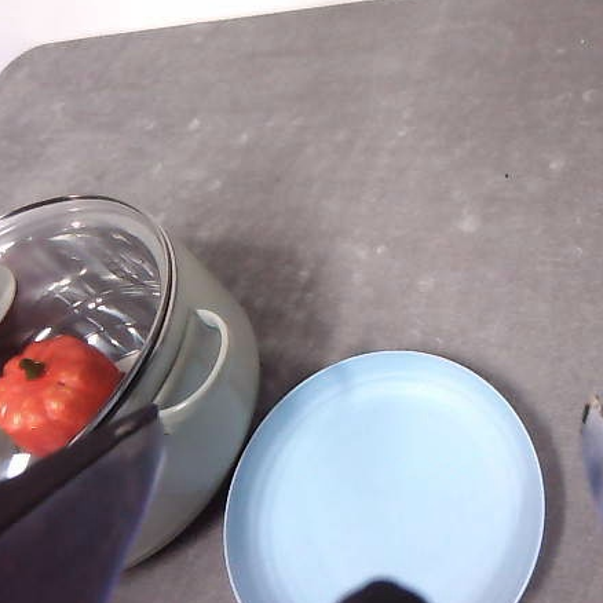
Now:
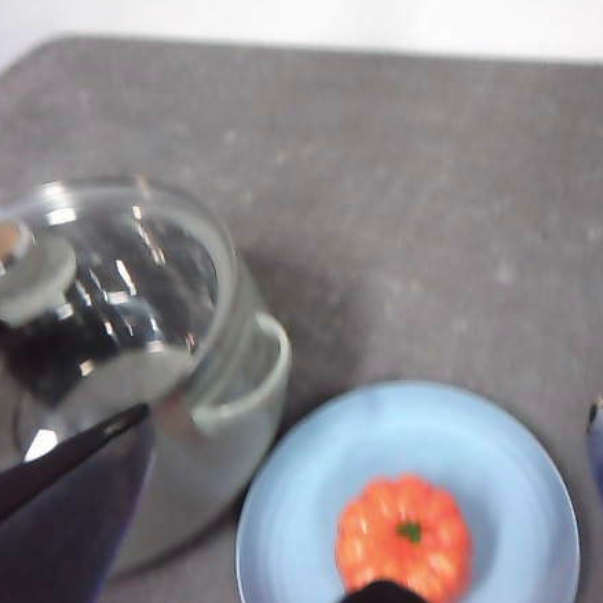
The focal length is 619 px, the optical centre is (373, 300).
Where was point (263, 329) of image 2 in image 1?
[206, 322]
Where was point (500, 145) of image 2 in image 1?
[458, 85]
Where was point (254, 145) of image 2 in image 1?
[217, 129]
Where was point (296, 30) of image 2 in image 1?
[248, 0]
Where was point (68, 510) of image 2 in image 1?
on the gripper
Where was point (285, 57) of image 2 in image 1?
[241, 29]
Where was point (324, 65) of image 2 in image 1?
[279, 31]
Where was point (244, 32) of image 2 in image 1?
[198, 11]
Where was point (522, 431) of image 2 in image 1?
[484, 384]
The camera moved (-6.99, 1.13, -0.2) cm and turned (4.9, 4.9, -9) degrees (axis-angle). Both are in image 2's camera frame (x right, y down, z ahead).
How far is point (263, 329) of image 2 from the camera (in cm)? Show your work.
Same point in image 1: (206, 322)
Lens distortion: small
Corrected for the turn = (206, 322) rotated by (-4.9, -4.9, 9) degrees = (141, 345)
Disparity in x = 141 - 263 = -122 px
Pixels from centre = 141 - 373 = -232 px
Depth = (focal length * move right - pixels from centre * move ahead) / disparity = (619 * (-6.99) - (-232) * (-0.2)) / (-122) = (-4326.81 - 46.4) / (-122) = -4373.21 / (-122) = 35.8 cm
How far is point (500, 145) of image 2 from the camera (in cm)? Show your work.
Same point in image 1: (458, 85)
Lens distortion: small
Corrected for the turn = (458, 85) rotated by (-4.9, -4.9, 9) degrees = (431, 156)
Disparity in x = 431 - 500 = -69 px
Pixels from centre = 431 - 373 = 58 px
Depth = (focal length * move right - pixels from centre * move ahead) / disparity = (619 * (-6.99) - 58 * (-0.2)) / (-69) = (-4326.81 - (-11.6)) / (-69) = -4315.21 / (-69) = 62.5 cm
